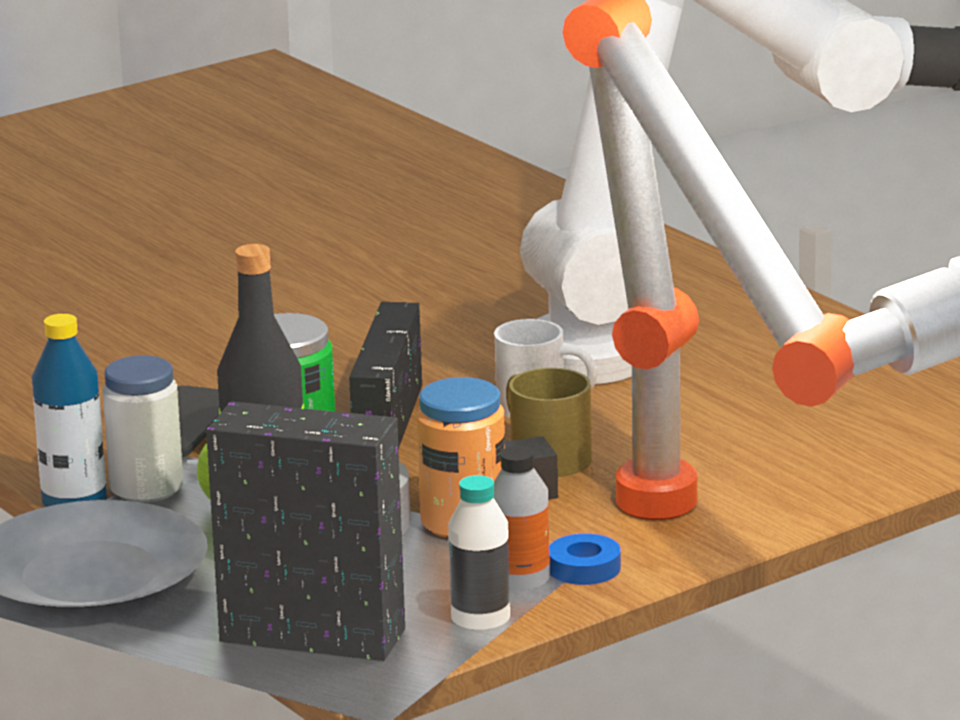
How much larger is the depth of the spot at (92, 297) than that of the plate @ (96, 553)? Use a full sentence.
Answer:
Along the optical axis, the spot at (92, 297) is offset behind the plate @ (96, 553) by 0.58 m.
Checking: how far is the mug @ (553, 413) from the jar @ (142, 429)? Use a full sentence.
Answer:
The estimated distance from the jar @ (142, 429) to the mug @ (553, 413) is 0.39 m.
Distance of the jar @ (142, 429) from the lens? Use a full sentence.
Answer:
The distance between the lens and the jar @ (142, 429) is 3.41 m.
Who's farther from the camera here, the spot at (367, 349) or the spot at (757, 289)? Use a full sentence.
Answer:
Out of the spot at (367, 349) and the spot at (757, 289), the one further from the camera is the spot at (367, 349).
Which is nearest the camera out of the spot at (347, 162) and the mug @ (553, 413)? Use a full sentence.
Answer:
The spot at (347, 162) and the mug @ (553, 413) differ in depth, and the closer of them is the mug @ (553, 413).
